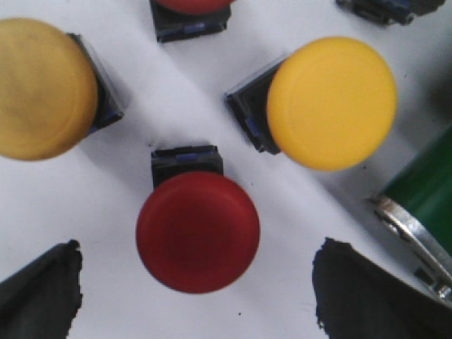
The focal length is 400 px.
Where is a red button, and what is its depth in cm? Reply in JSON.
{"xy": [198, 222], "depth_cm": 12.1}
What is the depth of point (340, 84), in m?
0.117
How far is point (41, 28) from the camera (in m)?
0.108
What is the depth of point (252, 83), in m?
0.159
